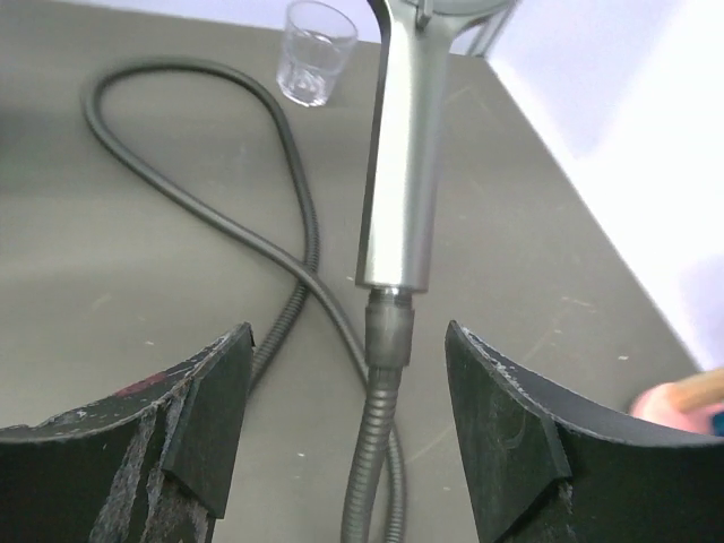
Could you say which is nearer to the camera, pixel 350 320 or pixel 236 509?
pixel 236 509

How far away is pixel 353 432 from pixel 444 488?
86 mm

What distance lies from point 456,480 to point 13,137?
1.588ft

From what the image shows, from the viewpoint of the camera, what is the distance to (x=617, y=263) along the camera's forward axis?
596 millimetres

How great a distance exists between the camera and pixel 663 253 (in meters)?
0.59

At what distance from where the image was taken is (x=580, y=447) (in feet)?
0.20

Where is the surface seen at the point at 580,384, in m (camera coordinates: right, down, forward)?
(0.229, 0.114, 0.460)

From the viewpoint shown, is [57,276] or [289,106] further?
[289,106]

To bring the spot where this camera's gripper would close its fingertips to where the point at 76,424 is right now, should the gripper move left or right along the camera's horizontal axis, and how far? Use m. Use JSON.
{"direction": "left", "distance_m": 0.042}

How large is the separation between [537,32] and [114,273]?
2.360 feet

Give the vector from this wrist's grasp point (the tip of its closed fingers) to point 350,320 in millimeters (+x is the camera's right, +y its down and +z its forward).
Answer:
(-7, 21, 257)

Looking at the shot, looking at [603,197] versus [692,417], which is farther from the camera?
[603,197]

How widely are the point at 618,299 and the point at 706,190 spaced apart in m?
0.17

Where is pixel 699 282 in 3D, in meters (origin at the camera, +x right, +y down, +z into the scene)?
(0.430, 0.009, 0.557)

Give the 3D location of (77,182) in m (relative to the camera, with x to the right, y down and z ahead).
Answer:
(-0.251, -0.082, 0.386)

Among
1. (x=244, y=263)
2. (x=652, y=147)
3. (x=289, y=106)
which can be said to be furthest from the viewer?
(x=652, y=147)

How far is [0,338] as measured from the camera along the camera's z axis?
303 millimetres

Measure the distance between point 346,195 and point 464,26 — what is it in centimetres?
28.9

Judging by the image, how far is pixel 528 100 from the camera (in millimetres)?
739

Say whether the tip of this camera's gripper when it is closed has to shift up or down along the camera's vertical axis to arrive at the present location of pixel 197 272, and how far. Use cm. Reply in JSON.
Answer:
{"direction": "up", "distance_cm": 2.3}

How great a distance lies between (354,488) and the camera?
7.65 inches

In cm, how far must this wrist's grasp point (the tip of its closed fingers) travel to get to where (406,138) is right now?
9.6

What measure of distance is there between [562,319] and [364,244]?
388 mm

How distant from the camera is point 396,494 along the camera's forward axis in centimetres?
33.5

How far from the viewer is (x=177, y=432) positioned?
0.08 m

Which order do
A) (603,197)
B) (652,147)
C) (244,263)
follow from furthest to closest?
1. (603,197)
2. (652,147)
3. (244,263)

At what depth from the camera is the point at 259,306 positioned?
38.3 cm
